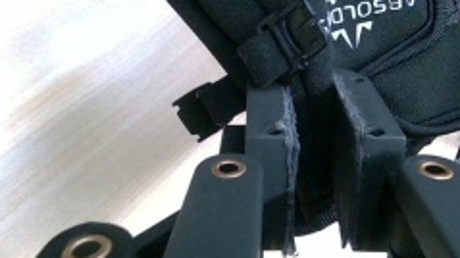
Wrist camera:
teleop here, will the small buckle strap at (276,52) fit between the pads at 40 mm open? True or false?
True.
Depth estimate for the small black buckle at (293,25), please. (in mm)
97 mm.
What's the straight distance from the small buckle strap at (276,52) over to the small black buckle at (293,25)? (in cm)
0.7 cm.
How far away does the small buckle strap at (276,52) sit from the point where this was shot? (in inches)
3.8 in.
